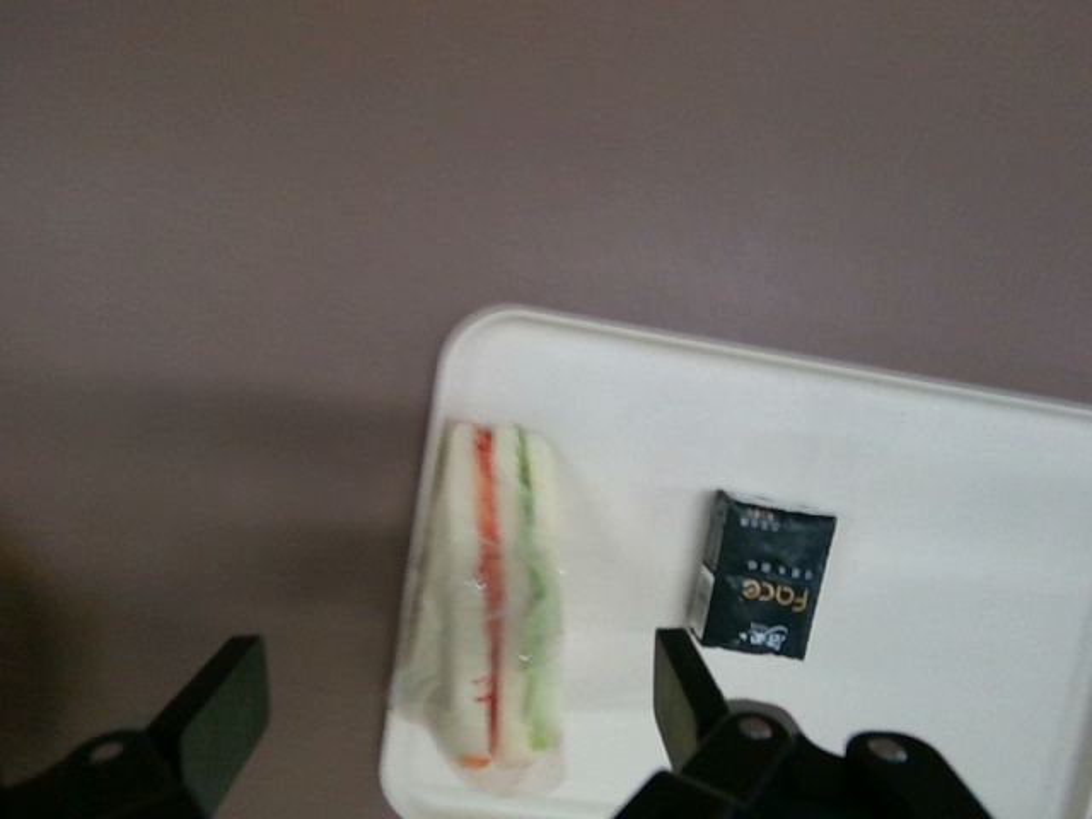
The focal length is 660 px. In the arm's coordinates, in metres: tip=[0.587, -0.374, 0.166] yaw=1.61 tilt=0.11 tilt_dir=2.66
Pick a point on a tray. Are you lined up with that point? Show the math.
Tray: at (952, 632)
Where the gripper would land: (505, 517)
Error right in the picture ~ 0.233 m
Error up in the picture ~ -0.075 m
Picture right, in the arm's axes = (cos(yaw), sin(yaw)) = (cos(1.61), sin(1.61)) = (-0.039, 0.999)
Picture up, in the arm's axes = (-sin(yaw), cos(yaw)) = (-0.999, -0.039)
Move = error right * picture right + error up * picture up = 0.233 * (-0.039, 0.999) + (-0.075) * (-0.999, -0.039) = (0.066, 0.236) m
Goal = tip + move = (0.587, -0.374) + (0.066, 0.236) = (0.653, -0.138) m
Length of the move = sqrt(0.066**2 + 0.236**2) = 0.245 m
Lined up (within 0.02 m)? 0.245 >= 0.02, so no
